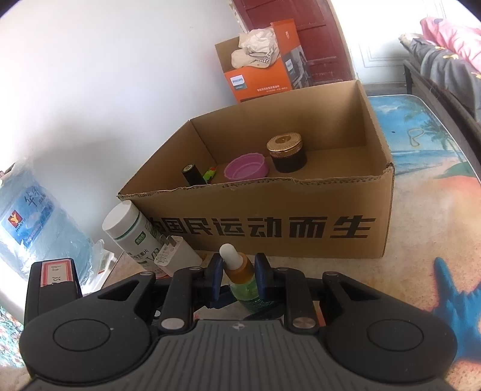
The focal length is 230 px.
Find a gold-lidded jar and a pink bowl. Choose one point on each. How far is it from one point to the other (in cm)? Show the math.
Gold-lidded jar: at (287, 152), depth ≈ 31.2 cm
Pink bowl: at (246, 166), depth ≈ 36.8 cm
Offset across the image ≈ 5.8 cm
Depth offset = 36.8 - 31.2 = 5.6 cm
Straight-line distance = √(offset across the image² + depth offset²) = √(5.8² + 5.6²) = 8.1 cm
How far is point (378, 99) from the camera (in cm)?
40.5
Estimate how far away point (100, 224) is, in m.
0.780
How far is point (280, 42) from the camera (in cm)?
98.8
